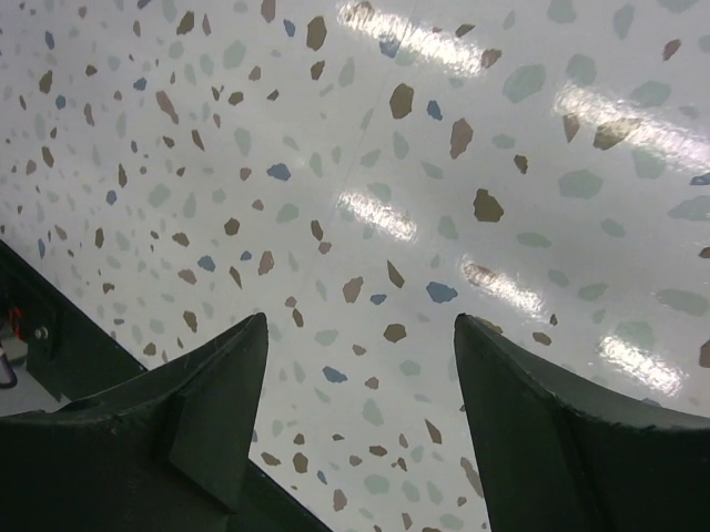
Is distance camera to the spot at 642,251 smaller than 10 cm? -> No.
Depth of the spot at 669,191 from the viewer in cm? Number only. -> 19.9
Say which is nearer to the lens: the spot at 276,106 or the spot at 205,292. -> spot at 276,106
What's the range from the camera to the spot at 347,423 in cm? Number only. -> 31.2
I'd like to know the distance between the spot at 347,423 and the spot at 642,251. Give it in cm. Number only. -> 21.5
